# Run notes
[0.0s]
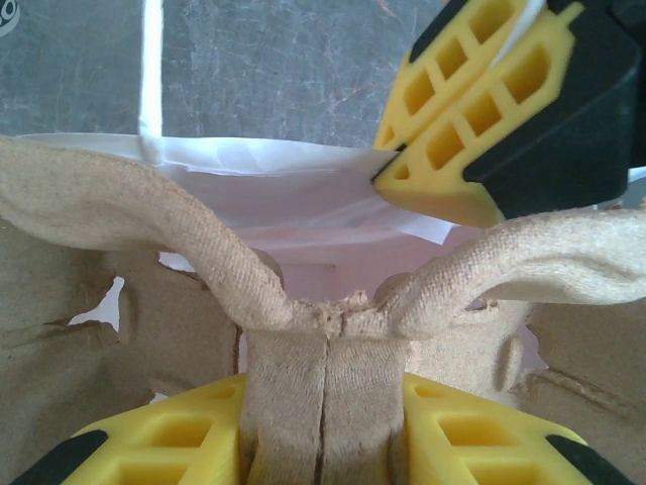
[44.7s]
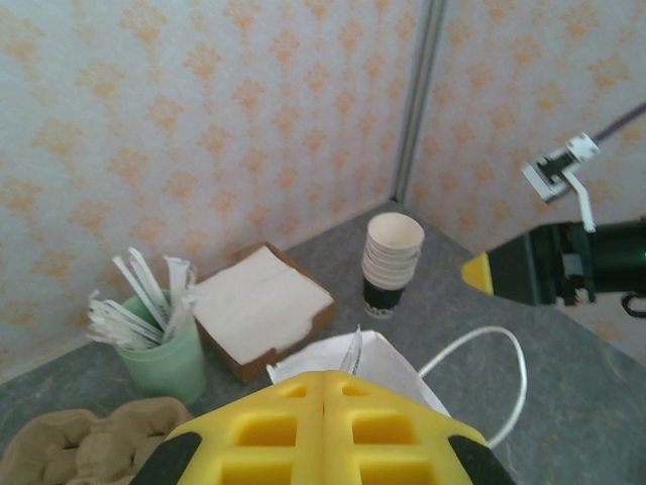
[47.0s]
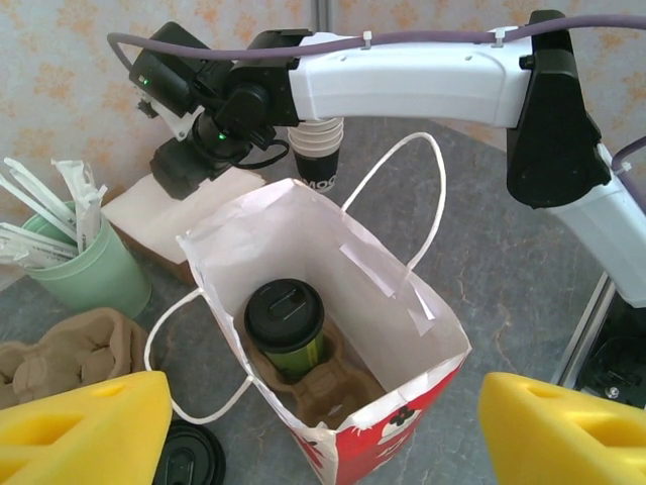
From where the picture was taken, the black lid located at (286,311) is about 42.8 cm away.
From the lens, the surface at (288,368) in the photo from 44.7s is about 37.2 cm away.
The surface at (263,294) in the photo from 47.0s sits 44.3 cm from the camera.
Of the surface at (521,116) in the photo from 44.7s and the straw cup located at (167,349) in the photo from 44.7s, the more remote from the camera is the surface at (521,116) in the photo from 44.7s.
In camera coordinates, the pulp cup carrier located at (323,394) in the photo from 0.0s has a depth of 6.4 cm.
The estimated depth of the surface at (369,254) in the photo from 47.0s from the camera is 33.1 cm.
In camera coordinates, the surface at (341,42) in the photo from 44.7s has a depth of 71.1 cm.
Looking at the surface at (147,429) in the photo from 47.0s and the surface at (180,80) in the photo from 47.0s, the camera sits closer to the surface at (147,429) in the photo from 47.0s.
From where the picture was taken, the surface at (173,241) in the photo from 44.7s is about 71.5 cm away.
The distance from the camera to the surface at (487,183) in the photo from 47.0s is 70.8 cm.
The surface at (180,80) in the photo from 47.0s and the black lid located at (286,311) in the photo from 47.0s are 25.1 cm apart.
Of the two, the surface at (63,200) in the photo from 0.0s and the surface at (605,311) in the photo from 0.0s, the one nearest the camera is the surface at (63,200) in the photo from 0.0s.
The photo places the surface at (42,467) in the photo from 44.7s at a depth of 47.3 cm.
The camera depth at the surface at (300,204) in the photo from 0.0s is 13.6 cm.
